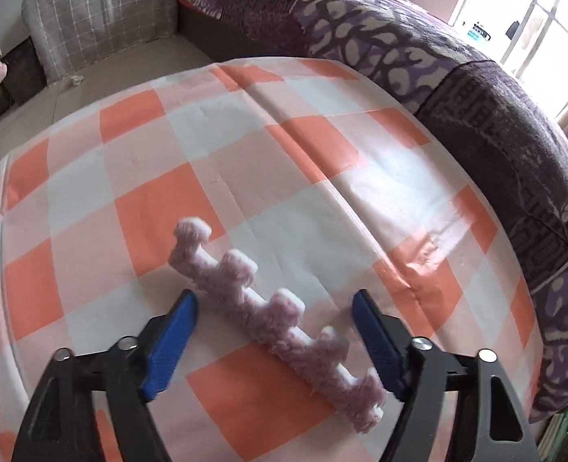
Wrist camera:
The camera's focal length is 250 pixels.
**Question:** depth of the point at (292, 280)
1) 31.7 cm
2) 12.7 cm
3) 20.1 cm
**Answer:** 2)

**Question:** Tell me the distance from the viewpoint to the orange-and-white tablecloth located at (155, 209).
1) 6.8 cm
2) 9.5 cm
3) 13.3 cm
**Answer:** 3)

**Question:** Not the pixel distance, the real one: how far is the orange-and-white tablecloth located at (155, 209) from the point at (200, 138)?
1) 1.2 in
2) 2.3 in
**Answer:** 2)

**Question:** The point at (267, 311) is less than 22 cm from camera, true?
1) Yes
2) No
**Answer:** 1)

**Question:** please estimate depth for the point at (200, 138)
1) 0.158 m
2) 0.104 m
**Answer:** 1)

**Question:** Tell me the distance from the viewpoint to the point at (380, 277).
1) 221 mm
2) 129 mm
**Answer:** 2)

